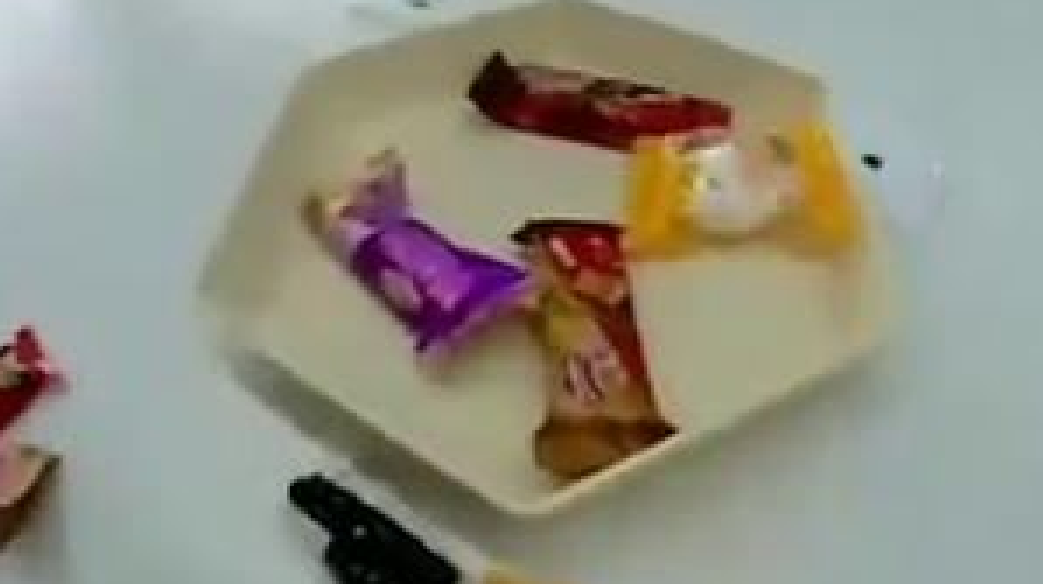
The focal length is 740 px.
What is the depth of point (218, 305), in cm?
19.0
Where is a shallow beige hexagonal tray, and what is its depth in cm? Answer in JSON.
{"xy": [750, 326], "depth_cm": 21.1}
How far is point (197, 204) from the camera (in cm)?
25.5
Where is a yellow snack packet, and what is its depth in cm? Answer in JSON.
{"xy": [705, 187], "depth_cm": 22.4}
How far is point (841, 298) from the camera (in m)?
0.21
